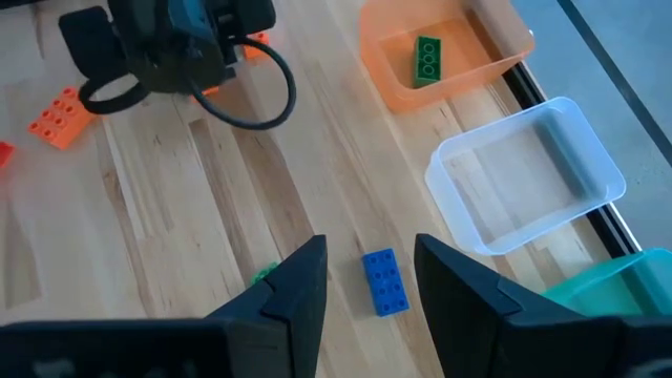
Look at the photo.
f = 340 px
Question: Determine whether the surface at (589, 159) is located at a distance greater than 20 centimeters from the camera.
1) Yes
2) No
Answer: 1

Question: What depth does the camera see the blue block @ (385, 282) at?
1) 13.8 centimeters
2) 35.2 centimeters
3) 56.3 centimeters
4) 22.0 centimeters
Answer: 2

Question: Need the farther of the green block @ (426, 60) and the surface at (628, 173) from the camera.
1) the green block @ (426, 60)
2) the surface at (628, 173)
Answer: 2

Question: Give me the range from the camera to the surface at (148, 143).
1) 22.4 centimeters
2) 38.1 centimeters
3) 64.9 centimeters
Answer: 2

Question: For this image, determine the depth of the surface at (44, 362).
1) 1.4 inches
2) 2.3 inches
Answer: 1

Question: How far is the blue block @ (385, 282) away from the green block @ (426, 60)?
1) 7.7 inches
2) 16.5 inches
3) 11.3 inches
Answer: 3

